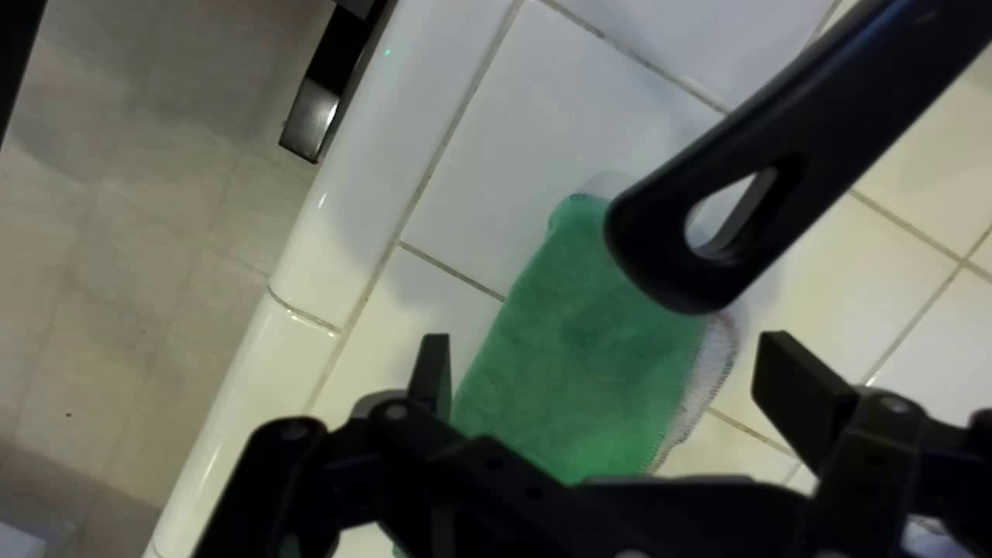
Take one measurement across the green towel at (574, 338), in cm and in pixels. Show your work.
True size ≈ 8.9 cm
Opposite edges: (505, 302), (681, 395)
Size in pixels = √((681 - 505)² + (395 - 302)²) = 199 px
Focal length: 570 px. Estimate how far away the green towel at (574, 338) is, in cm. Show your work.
Depth = focal length × true size / size in pixels = 570 × 8.9 / 199 = 25.5 cm
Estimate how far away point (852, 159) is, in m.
0.12
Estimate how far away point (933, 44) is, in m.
0.11
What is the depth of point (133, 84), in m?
1.10
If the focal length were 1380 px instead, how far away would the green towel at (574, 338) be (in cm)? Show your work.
Depth = focal length × true size / size in pixels = 1380 × 8.9 / 199 = 61.7 cm
